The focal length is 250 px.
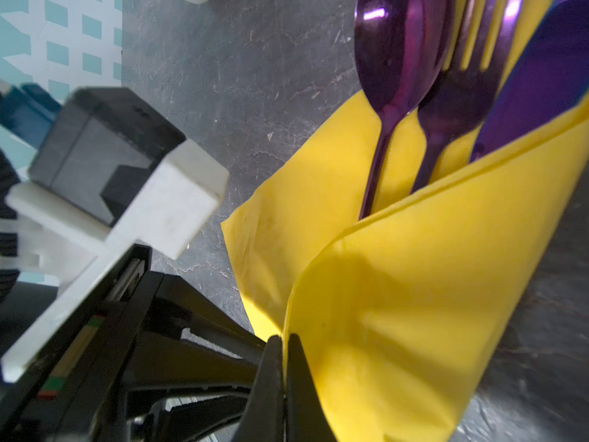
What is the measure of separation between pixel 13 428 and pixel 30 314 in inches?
1.80

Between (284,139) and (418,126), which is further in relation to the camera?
(284,139)

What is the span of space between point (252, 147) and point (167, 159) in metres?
0.12

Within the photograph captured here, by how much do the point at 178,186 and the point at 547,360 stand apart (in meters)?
0.13

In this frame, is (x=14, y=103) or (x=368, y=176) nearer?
(x=14, y=103)

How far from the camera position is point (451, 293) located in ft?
0.30

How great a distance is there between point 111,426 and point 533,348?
148mm

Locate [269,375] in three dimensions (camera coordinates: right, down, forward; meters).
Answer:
(-0.008, 0.042, 0.073)

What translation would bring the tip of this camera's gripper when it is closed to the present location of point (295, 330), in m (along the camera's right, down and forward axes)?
(0.005, -0.007, 0.001)

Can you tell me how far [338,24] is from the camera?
0.12 meters

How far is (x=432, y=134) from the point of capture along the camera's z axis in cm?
9.6

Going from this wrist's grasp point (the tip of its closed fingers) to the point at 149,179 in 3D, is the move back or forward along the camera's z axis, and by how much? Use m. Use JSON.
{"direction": "back", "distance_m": 0.027}

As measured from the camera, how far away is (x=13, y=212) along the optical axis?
7.4 cm

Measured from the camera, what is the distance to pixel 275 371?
0.07 metres

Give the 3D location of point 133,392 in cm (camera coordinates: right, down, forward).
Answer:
(-6.1, 6.0, 9.3)

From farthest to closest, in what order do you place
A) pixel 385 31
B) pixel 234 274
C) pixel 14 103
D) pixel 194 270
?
1. pixel 194 270
2. pixel 234 274
3. pixel 385 31
4. pixel 14 103

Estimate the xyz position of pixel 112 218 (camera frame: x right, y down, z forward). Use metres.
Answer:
(-0.055, -0.001, 0.072)

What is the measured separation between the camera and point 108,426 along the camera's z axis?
8.8 cm

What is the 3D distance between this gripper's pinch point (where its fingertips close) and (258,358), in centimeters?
4.9

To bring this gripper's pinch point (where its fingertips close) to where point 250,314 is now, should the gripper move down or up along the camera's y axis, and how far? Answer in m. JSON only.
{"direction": "down", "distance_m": 0.019}

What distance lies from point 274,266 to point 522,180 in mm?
131

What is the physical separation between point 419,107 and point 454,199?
0.04m

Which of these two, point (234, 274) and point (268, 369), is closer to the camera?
point (268, 369)

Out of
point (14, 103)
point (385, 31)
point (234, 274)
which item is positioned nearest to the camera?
point (14, 103)

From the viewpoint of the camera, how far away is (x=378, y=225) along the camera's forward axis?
0.332ft

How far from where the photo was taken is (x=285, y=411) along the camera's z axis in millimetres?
69

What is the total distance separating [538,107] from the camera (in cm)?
7.5
